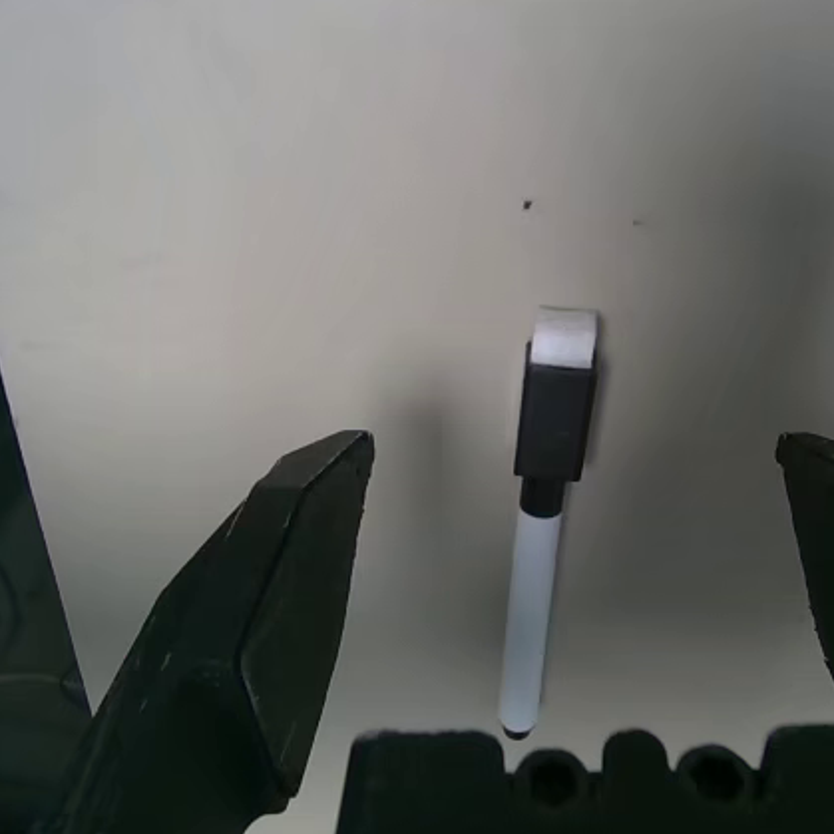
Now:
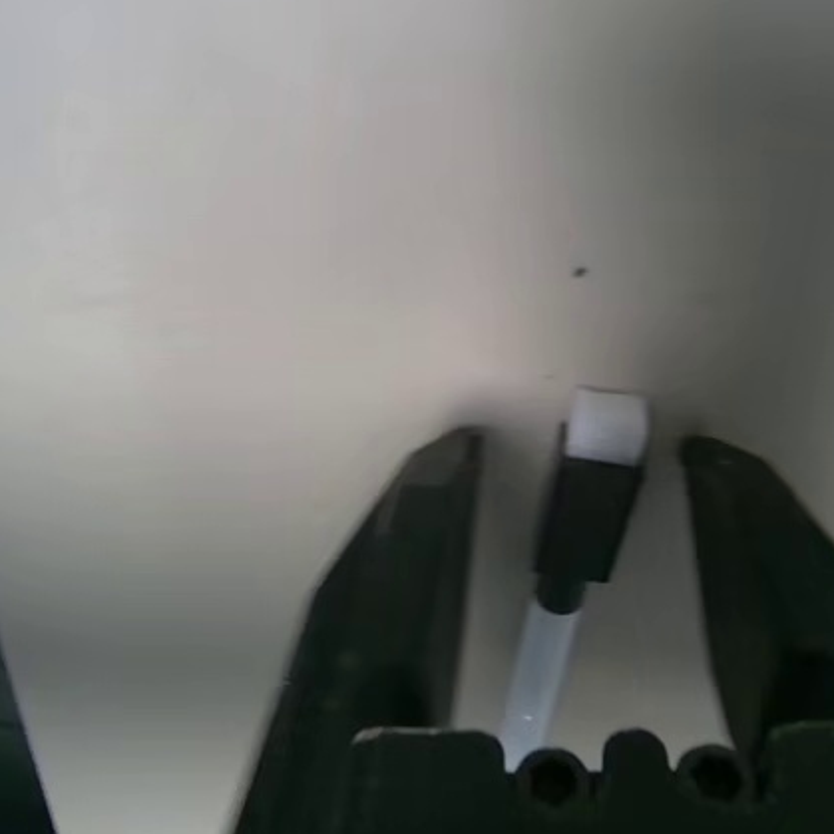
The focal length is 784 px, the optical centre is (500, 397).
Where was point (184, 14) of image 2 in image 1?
[197, 15]
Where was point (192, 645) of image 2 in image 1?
hidden
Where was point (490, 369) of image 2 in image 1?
[465, 298]
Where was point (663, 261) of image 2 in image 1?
[599, 190]
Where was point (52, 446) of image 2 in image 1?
[100, 402]
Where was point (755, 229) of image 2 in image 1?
[670, 155]
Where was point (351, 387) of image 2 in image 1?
[349, 325]
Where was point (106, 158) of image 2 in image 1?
[139, 139]
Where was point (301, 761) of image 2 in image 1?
on the gripper
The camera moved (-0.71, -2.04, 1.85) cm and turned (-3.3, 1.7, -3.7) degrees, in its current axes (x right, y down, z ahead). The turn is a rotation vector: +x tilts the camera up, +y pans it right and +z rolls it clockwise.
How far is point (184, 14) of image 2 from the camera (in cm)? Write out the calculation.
Match in image 1: (197, 15)
Lens distortion: small
Without the rotation = (197, 15) rotated by (3.3, -1.7, 3.7) degrees = (188, -68)
Shift in y = -68 - 14 = -82 px
Pixels from centre = -68 - 397 = -465 px
Depth = (focal length · move down - pixels from centre · move ahead) / shift = (784 · (-2.04) - (-465) · 1.85) / (-82) = (-1599.36 - (-860.25)) / (-82) = -739.11 / (-82) = 9.0 cm
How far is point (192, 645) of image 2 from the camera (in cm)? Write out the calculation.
Match in image 1: hidden, so can't triangulate
Depth by eye ≈ 15.1 cm
